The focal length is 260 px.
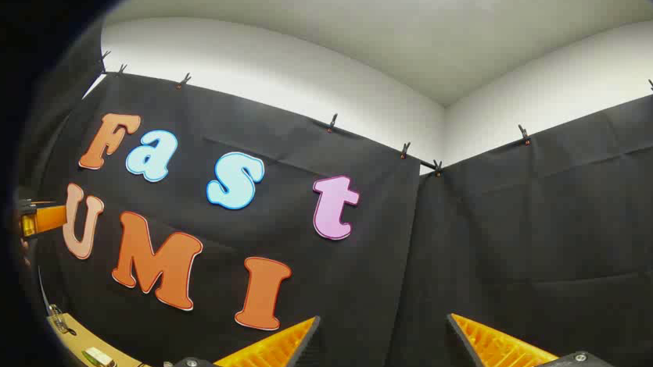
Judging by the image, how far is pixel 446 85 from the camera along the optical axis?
1667mm

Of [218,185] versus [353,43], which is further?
[353,43]

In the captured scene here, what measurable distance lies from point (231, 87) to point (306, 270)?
1.177 m

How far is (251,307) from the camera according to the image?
66.6 cm

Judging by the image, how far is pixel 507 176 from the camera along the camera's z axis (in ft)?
2.076

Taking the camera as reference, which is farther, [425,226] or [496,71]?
[496,71]

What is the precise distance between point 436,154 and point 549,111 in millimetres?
834

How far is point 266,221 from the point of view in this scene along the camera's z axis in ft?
2.407

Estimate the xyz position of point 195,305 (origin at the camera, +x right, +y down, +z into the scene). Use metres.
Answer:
(-0.420, 0.381, 0.618)

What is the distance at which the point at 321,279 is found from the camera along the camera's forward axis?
2.433 feet

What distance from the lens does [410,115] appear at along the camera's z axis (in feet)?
5.345

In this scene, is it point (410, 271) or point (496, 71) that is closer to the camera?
point (410, 271)

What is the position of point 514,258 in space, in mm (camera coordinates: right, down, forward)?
(477, 203, 503)

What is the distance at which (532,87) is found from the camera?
1.087 m

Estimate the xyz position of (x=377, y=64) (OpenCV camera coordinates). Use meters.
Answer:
(0.315, -1.003, 1.679)

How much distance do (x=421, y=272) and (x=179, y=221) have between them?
0.793 meters

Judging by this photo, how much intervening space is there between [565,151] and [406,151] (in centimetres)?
57.0

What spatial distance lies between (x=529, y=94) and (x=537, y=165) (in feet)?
3.230

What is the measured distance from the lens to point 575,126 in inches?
18.32

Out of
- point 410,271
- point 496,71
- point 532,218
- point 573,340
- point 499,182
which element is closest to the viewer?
point 573,340

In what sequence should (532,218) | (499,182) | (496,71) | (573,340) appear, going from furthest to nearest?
1. (496,71)
2. (499,182)
3. (532,218)
4. (573,340)

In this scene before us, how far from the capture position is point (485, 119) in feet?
4.515

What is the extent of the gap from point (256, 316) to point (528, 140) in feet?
3.419
